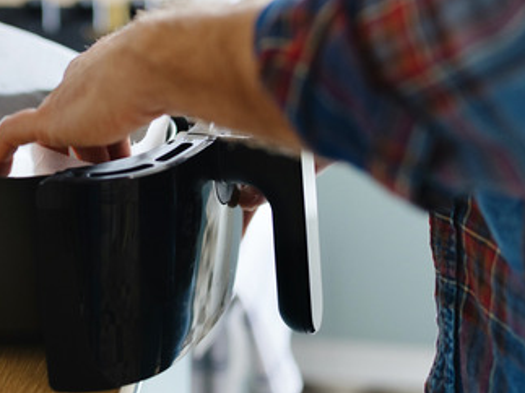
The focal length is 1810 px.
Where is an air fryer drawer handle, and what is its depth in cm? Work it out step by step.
Pixel: (285, 223)
Endpoints: (257, 148), (317, 328)
Size in the image = sqrt((317 - 257)^2 + (328 - 148)^2) = 190 px
True size: about 13.3 cm
Depth = focal length * true size / size in the image = 1810 * 13.3 / 190 = 126.7 cm
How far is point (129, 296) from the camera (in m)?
1.233
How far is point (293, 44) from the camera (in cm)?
109.8
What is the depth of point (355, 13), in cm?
108.9
